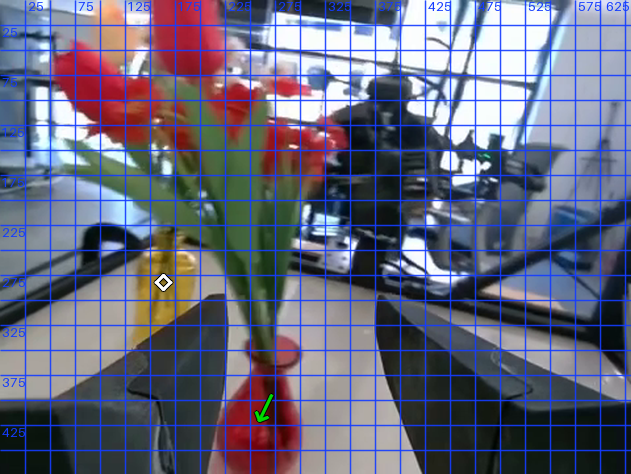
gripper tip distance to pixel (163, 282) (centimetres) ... 36.0
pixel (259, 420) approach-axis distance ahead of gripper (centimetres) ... 15.2
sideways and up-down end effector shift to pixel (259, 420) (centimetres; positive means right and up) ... [-1.3, -17.6]
